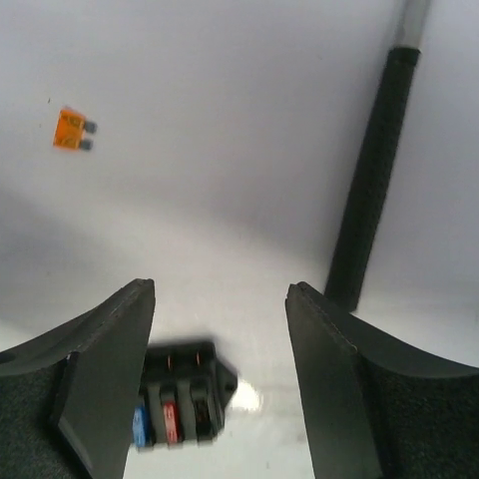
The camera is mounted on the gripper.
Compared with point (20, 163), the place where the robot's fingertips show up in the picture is lower.
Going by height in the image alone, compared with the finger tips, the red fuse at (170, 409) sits lower.
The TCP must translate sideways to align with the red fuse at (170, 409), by 2.2 centimeters to the left.
